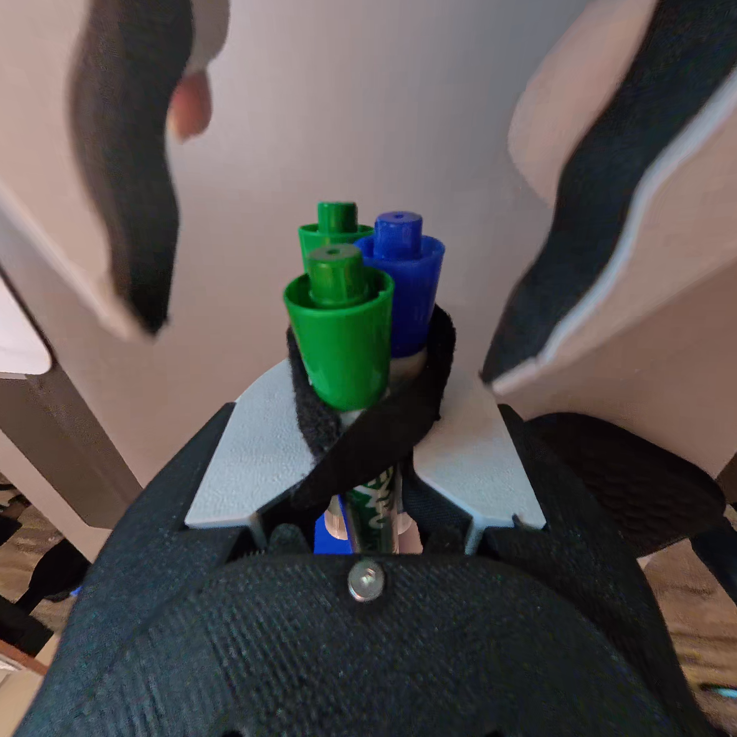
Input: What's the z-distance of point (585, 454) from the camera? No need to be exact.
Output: 9 inches.
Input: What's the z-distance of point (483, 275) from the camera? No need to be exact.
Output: 8 inches.
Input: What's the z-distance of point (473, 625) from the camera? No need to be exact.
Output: 2 inches.
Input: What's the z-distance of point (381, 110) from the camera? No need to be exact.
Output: 6 inches.
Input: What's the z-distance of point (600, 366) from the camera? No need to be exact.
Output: 8 inches.
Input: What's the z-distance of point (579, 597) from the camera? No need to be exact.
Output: 2 inches.
